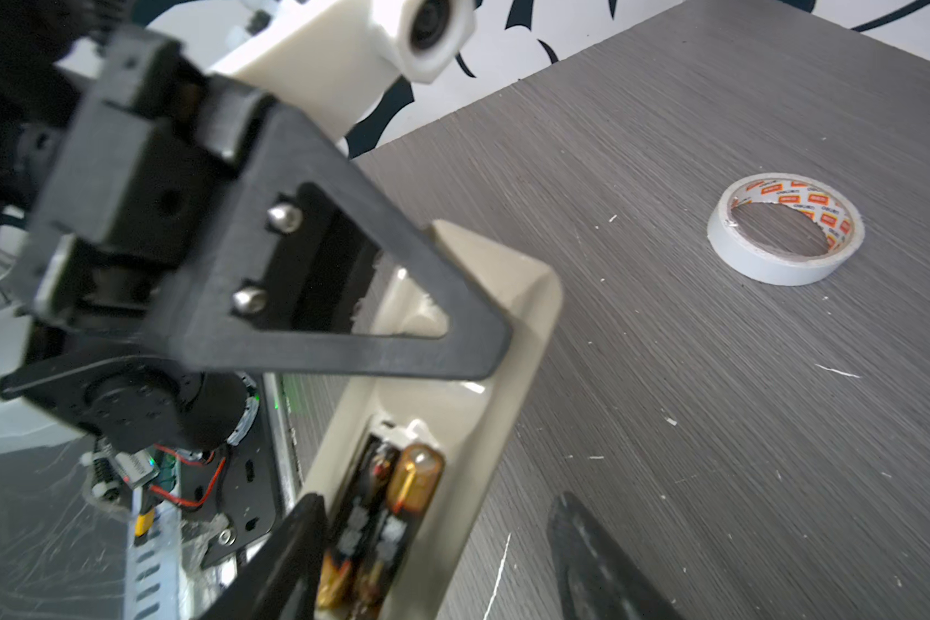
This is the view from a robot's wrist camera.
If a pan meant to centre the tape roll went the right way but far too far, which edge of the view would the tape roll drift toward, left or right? left
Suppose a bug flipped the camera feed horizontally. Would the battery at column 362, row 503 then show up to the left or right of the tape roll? right
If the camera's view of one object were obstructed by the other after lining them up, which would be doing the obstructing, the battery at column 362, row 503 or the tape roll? the battery
